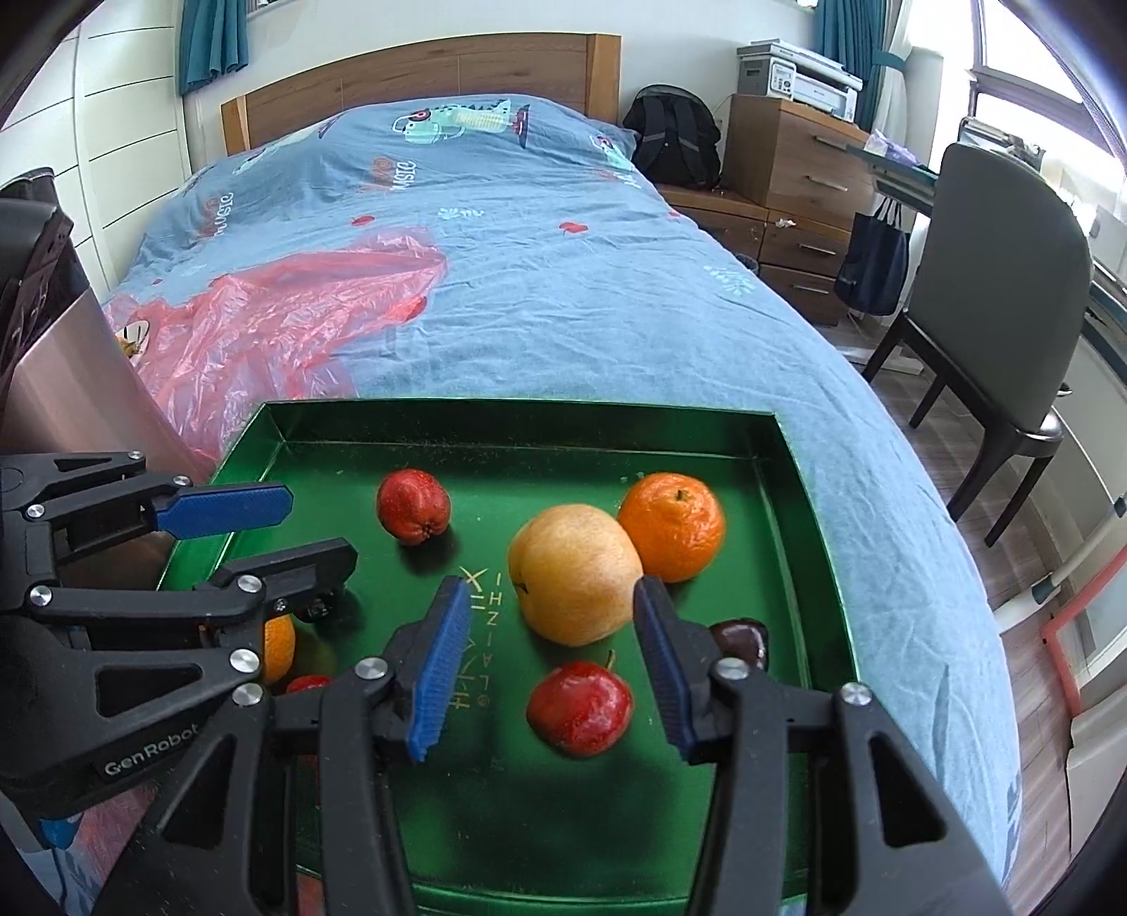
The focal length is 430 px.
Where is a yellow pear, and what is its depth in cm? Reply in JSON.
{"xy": [575, 585], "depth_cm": 13.4}
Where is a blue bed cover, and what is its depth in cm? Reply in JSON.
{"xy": [564, 282], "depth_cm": 38.1}
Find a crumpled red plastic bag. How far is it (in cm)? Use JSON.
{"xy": [296, 311], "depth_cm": 35.0}
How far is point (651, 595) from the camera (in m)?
0.100
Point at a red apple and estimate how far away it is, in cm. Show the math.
Position in the image: (413, 506)
Endpoints: (395, 471), (429, 539)
Size in the image = sqrt((429 - 395)^2 + (539 - 471)^2) = 76 px
True size: about 3.3 cm
Depth = focal length * true size / size in the image = 430 * 3.3 / 76 = 18.7 cm
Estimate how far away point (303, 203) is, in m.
0.741
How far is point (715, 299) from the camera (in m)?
0.372
